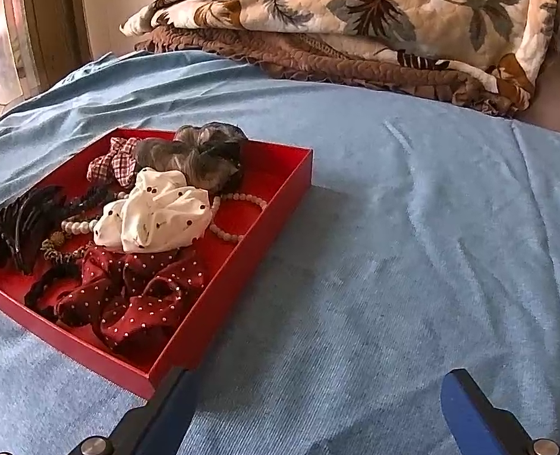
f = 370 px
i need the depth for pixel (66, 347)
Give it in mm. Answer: 176
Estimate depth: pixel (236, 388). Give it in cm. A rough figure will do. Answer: 18
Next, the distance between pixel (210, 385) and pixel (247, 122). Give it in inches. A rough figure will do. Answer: 14
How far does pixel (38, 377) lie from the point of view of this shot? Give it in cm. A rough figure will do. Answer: 18
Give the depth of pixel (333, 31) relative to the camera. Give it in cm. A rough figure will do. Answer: 54
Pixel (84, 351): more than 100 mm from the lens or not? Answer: yes
